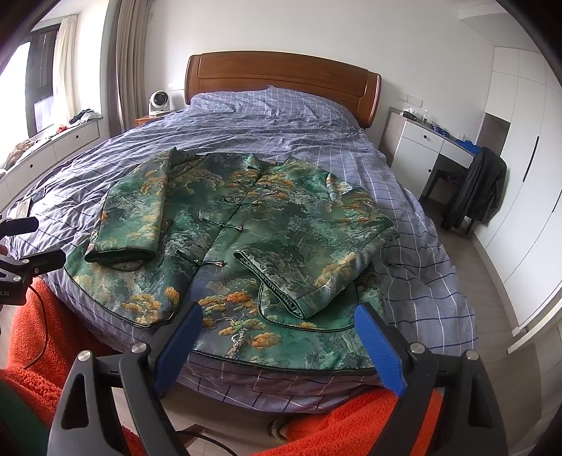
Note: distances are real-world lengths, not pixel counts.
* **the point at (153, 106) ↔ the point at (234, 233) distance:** 230.1 cm
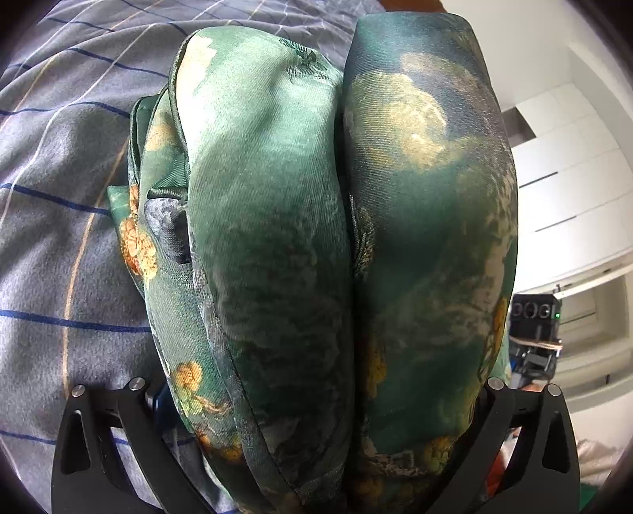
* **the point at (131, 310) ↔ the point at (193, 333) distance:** 3.6 cm
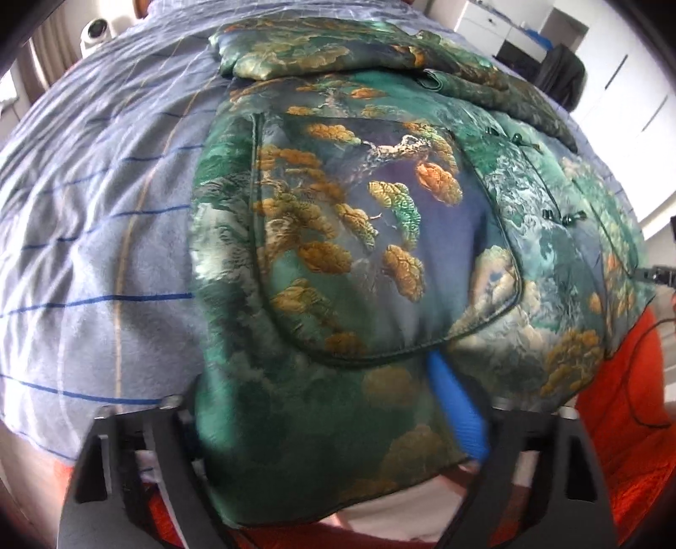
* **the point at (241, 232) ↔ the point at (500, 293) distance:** 12.0 cm
